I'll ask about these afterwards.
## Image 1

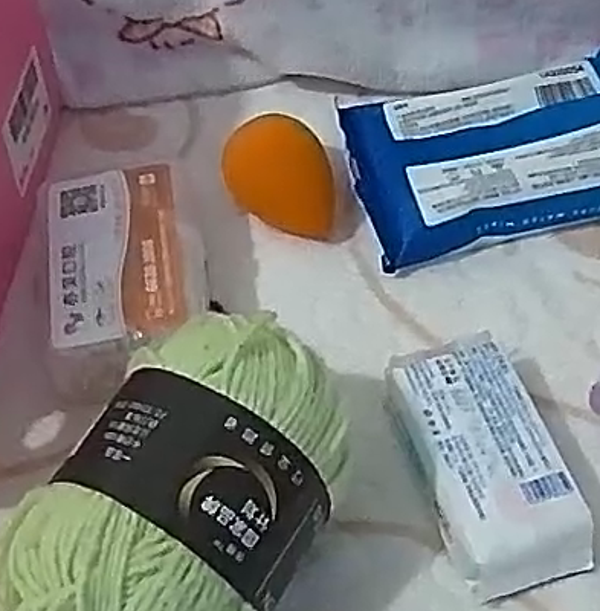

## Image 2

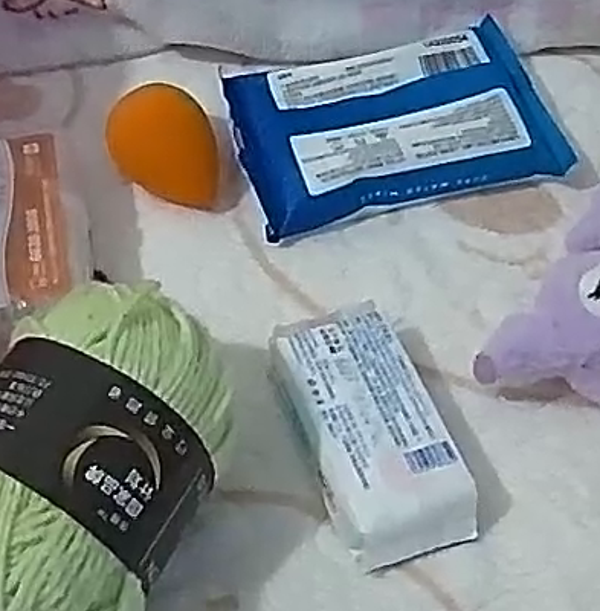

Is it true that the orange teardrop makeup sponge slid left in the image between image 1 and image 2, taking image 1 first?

yes

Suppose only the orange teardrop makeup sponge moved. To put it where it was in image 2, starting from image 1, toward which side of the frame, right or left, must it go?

left

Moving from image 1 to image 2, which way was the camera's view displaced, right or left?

right

